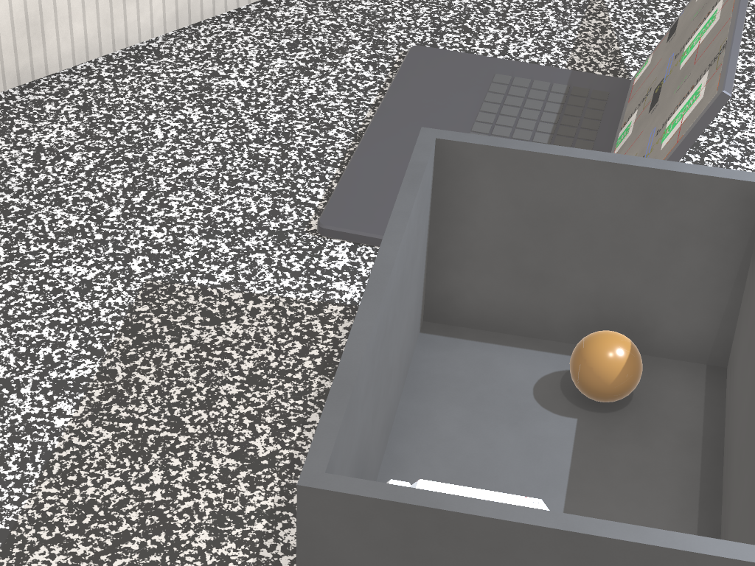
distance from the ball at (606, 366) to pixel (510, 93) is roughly 445mm
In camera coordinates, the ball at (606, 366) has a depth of 1134mm.
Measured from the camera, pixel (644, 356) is 1213mm away.
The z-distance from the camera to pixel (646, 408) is 1164mm.
